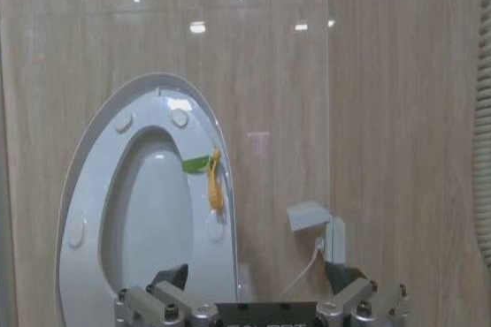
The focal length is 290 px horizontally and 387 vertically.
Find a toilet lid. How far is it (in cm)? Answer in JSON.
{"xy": [126, 195], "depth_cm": 66.4}
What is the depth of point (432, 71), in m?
0.43
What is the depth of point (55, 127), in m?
0.94
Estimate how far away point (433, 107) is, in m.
0.43
